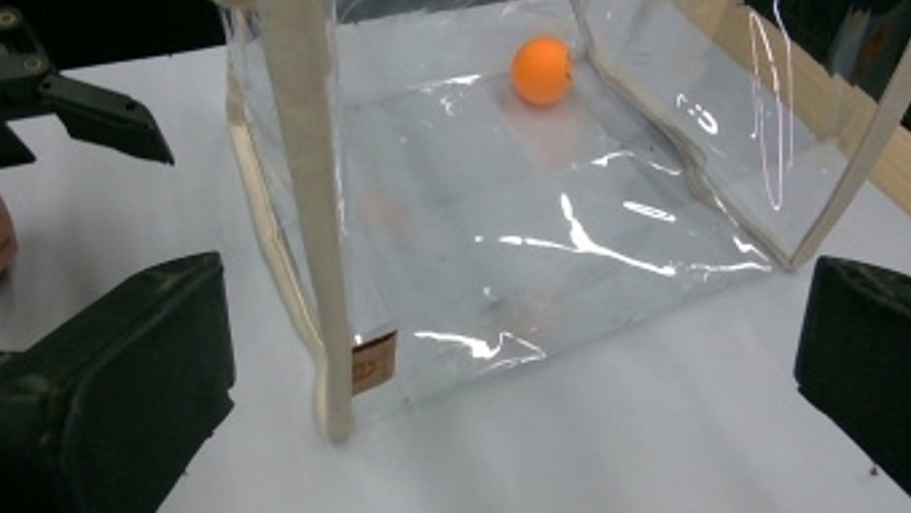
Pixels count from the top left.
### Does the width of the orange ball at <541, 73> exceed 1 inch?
yes

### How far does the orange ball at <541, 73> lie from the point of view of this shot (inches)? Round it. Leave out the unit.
14

